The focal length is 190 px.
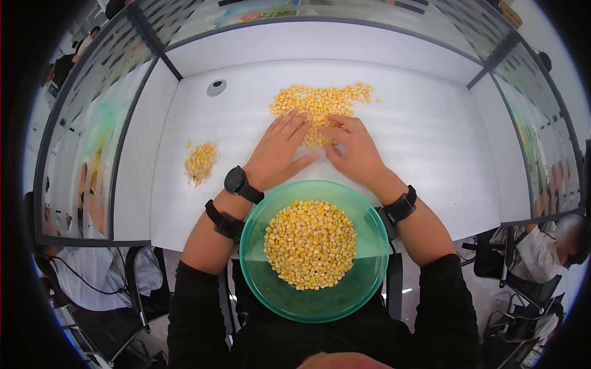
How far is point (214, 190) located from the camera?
36.8 centimetres

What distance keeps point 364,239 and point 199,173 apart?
37.2 centimetres

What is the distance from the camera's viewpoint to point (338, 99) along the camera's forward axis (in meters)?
0.405

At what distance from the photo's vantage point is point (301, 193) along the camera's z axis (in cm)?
33.1

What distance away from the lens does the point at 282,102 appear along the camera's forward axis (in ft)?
1.312

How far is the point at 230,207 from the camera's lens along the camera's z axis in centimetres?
29.9

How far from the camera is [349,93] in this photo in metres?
0.411

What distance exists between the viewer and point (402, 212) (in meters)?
0.303

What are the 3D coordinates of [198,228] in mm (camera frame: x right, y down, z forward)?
(-201, 82, 288)

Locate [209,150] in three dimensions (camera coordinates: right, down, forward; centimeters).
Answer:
(-22.6, -7.1, 37.4)

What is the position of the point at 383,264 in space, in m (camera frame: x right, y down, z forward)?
(0.118, 0.133, 0.269)

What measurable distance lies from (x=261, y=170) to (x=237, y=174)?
4.4 cm

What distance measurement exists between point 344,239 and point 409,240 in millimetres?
126

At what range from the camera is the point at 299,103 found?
39.9cm

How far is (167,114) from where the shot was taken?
0.397 m

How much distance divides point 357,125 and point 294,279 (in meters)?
0.316
